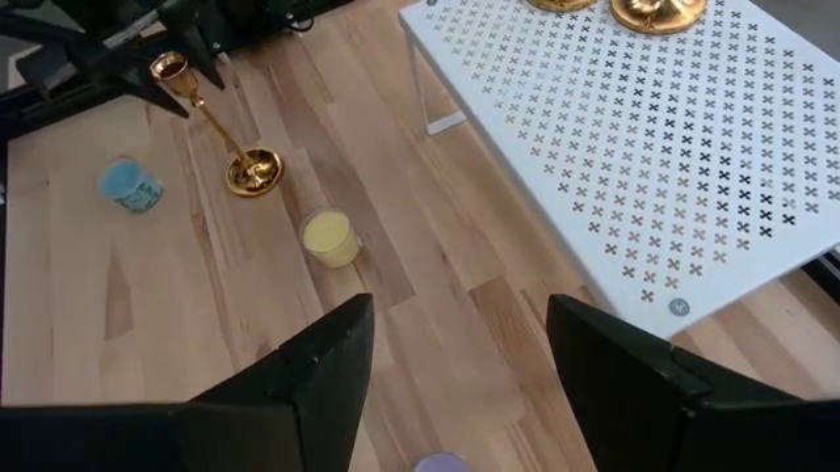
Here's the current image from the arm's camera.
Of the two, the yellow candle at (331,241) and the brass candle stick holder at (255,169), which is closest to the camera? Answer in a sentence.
In the depth comparison of the yellow candle at (331,241) and the brass candle stick holder at (255,169), the closer one is the yellow candle.
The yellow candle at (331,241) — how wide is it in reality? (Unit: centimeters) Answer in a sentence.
The yellow candle at (331,241) is approximately 4.5 centimeters in width.
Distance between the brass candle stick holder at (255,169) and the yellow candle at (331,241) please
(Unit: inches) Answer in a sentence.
The 3D distance between the brass candle stick holder at (255,169) and the yellow candle at (331,241) comes to 6.3 inches.
